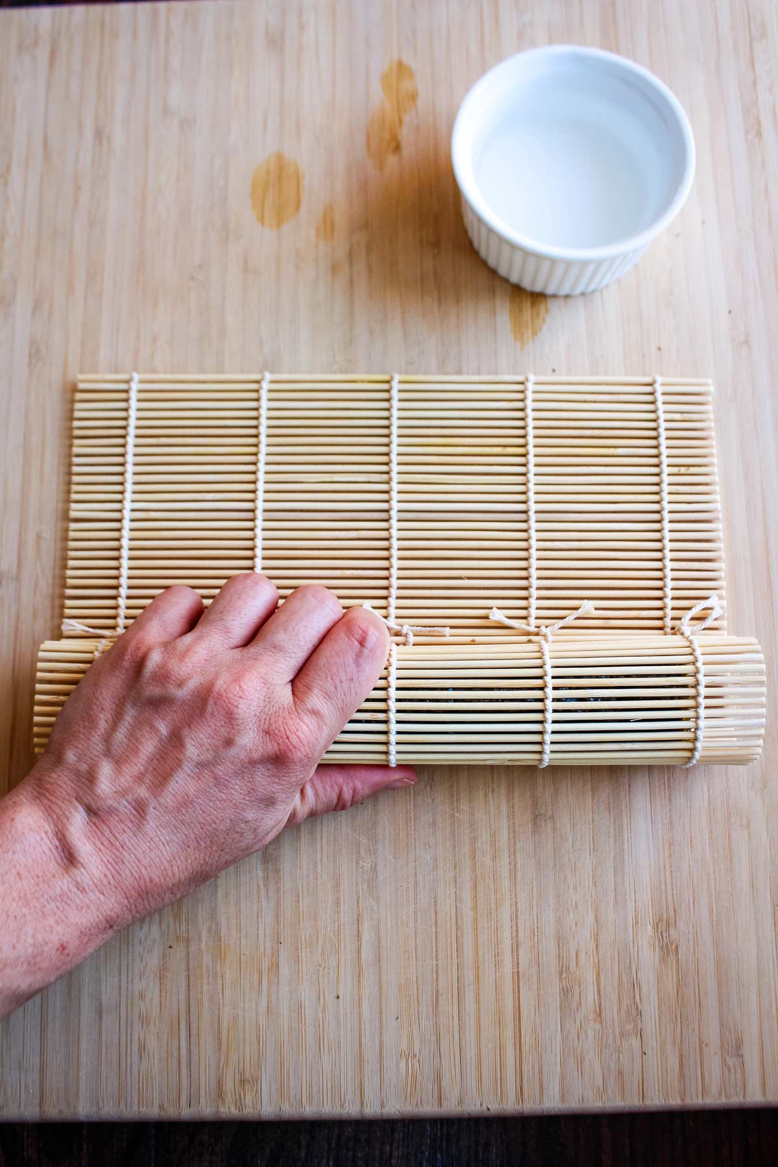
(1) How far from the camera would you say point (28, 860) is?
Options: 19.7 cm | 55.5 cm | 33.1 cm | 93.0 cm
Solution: 33.1 cm
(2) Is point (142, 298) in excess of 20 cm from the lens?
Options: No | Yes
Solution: Yes
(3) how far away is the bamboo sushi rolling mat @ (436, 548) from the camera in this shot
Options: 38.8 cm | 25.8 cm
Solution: 38.8 cm
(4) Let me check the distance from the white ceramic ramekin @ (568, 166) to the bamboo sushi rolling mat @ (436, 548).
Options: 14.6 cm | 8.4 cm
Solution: 14.6 cm
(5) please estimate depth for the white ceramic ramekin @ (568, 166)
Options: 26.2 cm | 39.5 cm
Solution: 39.5 cm
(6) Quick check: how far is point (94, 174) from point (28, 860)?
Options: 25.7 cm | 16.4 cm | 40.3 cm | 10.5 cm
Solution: 25.7 cm
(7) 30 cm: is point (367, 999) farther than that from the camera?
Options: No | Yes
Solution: Yes
